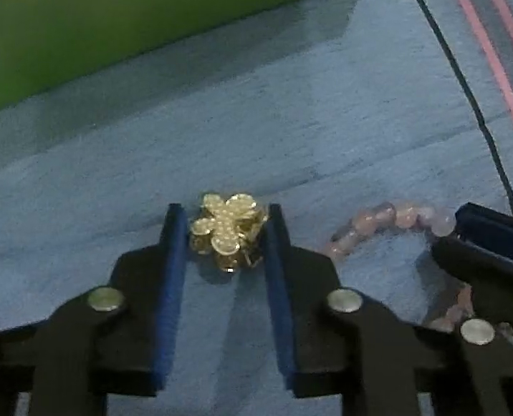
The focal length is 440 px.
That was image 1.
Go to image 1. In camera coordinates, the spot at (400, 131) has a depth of 150 mm.
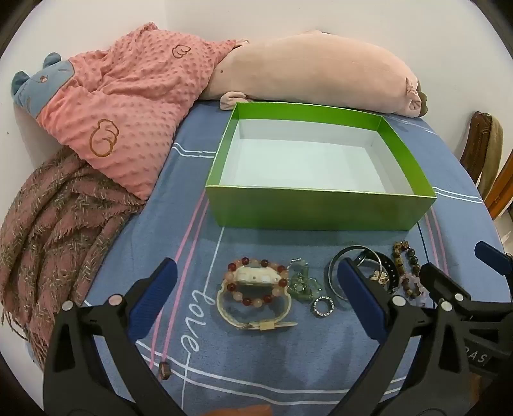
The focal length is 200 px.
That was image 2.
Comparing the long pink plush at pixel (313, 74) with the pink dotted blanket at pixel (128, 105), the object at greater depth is the long pink plush.
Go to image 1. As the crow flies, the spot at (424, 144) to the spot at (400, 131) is 11 mm.
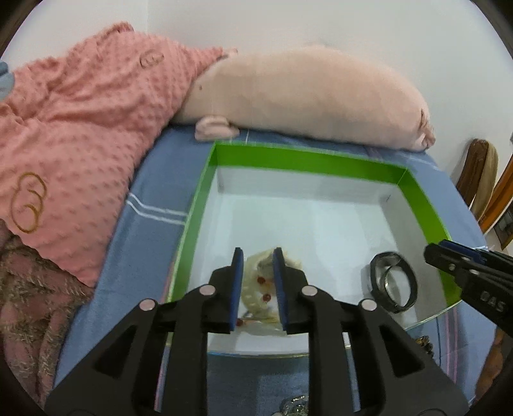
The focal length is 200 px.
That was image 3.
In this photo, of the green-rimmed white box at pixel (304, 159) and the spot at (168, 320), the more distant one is the green-rimmed white box at pixel (304, 159).
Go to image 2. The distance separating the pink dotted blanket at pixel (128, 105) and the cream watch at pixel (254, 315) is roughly 370 mm.
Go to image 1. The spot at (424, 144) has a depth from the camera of 151 mm.
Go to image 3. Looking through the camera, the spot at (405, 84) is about 309 mm away.
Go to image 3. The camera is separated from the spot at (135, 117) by 259 mm.
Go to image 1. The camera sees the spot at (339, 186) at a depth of 144 mm.
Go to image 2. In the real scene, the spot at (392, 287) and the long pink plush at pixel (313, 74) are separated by 457 mm, point to point.
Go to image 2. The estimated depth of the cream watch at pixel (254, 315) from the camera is 173 mm.
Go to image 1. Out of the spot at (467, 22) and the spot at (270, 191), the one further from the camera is the spot at (467, 22).
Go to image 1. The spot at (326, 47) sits 152 mm from the camera.
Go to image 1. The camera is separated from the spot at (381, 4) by 159 mm.
